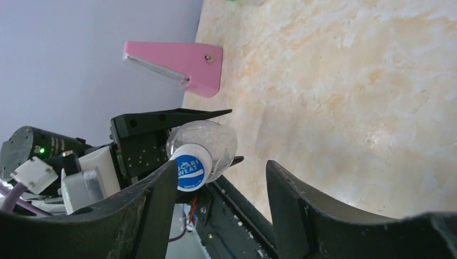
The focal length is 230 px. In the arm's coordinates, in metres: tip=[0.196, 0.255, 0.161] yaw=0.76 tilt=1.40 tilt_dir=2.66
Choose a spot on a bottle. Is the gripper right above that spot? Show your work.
Bottle: at (216, 145)
Where the gripper would land: (362, 178)
Gap right in the picture ≈ -0.042 m
Gap up in the picture ≈ 0.024 m
Picture right, in the arm's axes = (cos(yaw), sin(yaw)) = (cos(0.76), sin(0.76)) = (0.725, 0.689)
Picture up, in the arm's axes = (-sin(yaw), cos(yaw)) = (-0.689, 0.725)
Move = gap right · picture right + gap up · picture up = -0.042 · (0.725, 0.689) + 0.024 · (-0.689, 0.725) = (-0.047, -0.012) m
New position = tip + move = (0.196, 0.255) + (-0.047, -0.012) = (0.149, 0.243) m
Distance to move = √((-0.047)² + (-0.012)²) = 0.049 m
Lined up (within 0.02 m)? 0.049 ≥ 0.02, so no
